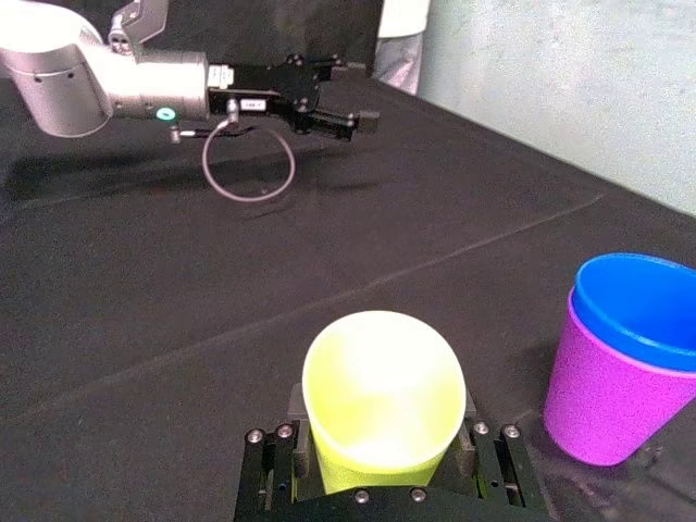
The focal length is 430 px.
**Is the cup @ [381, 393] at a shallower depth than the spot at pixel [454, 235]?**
yes

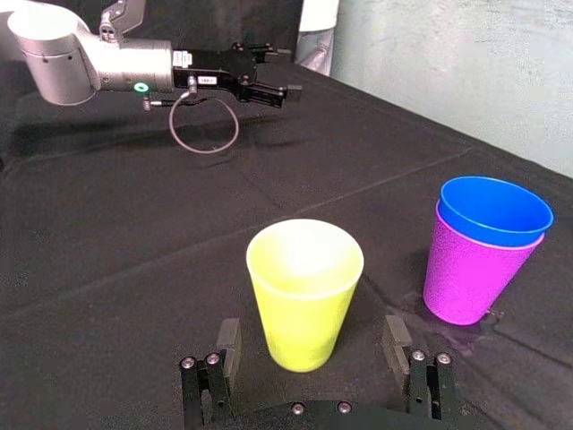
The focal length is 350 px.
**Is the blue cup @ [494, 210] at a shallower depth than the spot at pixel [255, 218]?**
yes

